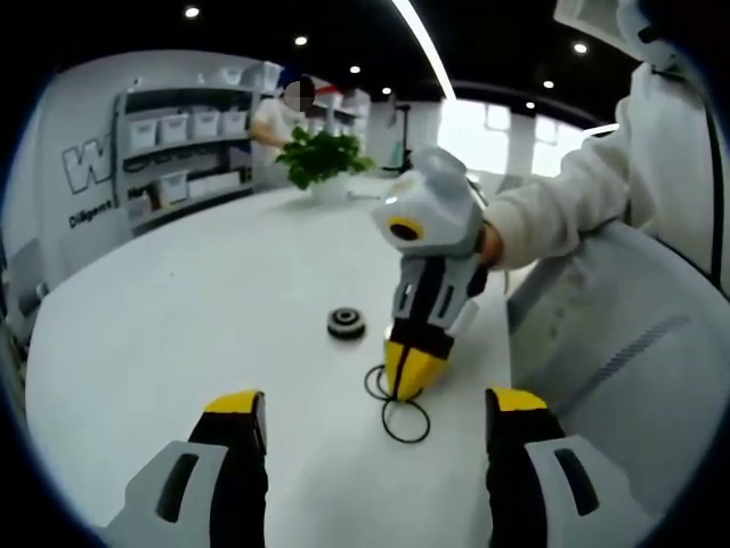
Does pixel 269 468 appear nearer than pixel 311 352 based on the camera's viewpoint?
Yes

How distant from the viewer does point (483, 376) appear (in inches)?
8.55

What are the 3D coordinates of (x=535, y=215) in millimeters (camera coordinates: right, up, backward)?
(174, 69, -209)

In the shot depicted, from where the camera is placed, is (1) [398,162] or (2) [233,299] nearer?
(2) [233,299]

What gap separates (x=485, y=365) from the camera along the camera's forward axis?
22.9cm

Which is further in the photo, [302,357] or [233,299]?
[233,299]

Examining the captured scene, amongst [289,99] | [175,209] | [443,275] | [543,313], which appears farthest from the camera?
[175,209]

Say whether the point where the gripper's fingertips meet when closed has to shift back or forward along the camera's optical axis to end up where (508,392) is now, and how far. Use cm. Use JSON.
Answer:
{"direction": "back", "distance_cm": 2.1}

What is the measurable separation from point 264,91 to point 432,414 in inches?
114.80

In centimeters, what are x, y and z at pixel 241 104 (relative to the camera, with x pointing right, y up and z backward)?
(-151.0, 203.4, -195.9)

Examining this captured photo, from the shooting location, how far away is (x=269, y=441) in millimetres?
149

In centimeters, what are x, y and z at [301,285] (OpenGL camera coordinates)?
(-10.7, -0.9, -36.1)

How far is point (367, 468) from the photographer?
138mm

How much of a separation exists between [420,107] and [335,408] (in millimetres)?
5782

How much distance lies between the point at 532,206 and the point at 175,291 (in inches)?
21.12

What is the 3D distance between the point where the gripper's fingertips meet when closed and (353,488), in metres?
0.089

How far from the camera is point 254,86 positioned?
1707 millimetres

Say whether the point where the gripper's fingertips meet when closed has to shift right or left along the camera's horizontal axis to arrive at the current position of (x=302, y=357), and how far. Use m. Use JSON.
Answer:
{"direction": "left", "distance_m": 0.074}

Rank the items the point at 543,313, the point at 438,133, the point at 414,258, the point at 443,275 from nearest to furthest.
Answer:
the point at 443,275
the point at 414,258
the point at 543,313
the point at 438,133

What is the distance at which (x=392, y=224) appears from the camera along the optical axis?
176mm

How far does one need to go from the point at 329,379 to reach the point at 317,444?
0.068m

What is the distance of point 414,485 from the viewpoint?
0.125m

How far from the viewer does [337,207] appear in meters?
0.862

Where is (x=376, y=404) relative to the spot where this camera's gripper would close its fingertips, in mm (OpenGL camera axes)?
(1, -50, -76)

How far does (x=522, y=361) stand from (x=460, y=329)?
0.202m

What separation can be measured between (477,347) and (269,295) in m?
0.288

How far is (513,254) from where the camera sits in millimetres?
216
